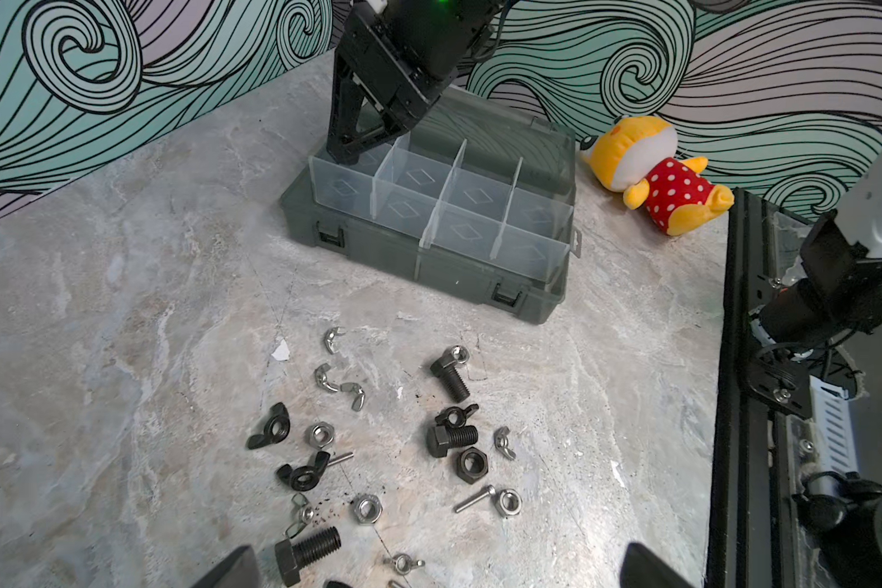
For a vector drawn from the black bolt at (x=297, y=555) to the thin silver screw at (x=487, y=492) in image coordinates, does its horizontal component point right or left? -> Right
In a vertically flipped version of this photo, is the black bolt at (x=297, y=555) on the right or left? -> Left
